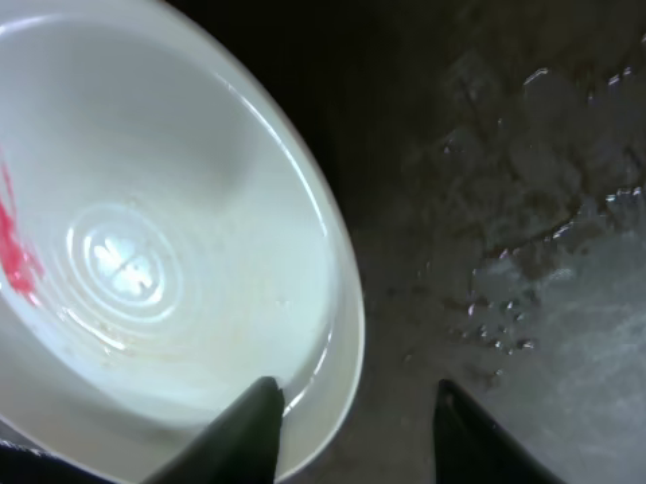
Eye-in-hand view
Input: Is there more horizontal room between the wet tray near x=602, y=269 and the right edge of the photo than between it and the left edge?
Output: No.
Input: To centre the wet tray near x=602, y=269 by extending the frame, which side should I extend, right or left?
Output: Right.
